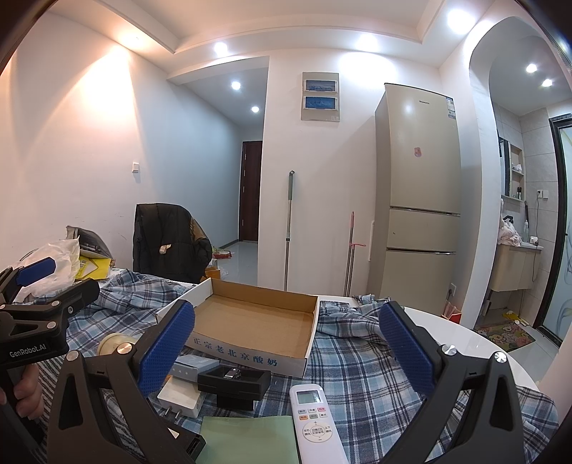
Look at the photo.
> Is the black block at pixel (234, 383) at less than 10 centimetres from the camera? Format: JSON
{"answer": false}
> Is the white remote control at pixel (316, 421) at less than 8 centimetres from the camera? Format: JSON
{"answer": false}
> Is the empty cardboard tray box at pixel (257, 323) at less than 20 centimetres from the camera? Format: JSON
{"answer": false}
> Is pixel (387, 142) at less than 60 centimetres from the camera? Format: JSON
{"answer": false}
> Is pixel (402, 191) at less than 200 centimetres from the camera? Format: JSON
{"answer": true}
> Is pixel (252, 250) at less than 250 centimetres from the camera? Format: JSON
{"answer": false}
